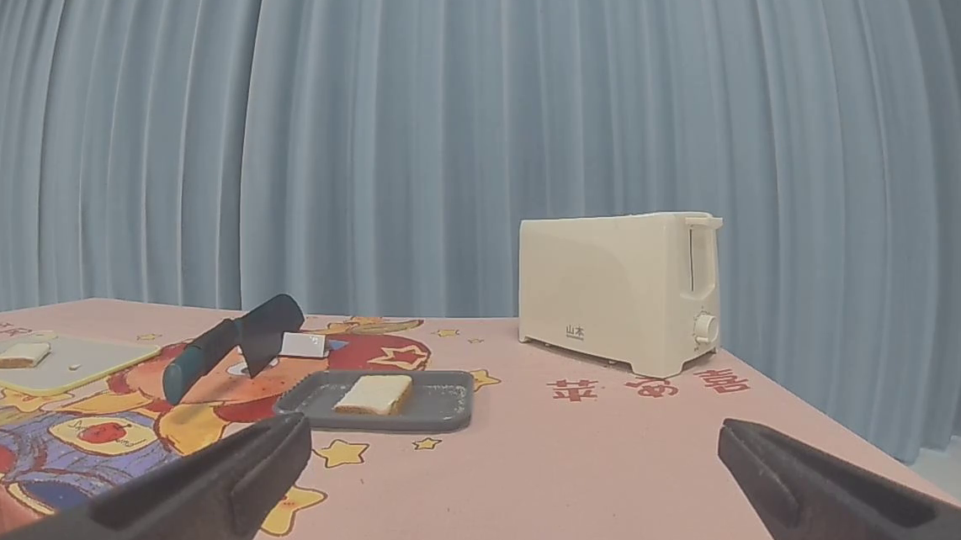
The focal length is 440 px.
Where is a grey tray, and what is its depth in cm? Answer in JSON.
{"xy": [443, 395], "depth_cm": 35.6}
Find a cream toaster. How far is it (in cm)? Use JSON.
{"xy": [628, 288], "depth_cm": 41.9}
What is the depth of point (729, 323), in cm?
115.3
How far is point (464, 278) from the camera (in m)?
1.189
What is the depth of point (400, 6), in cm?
123.1
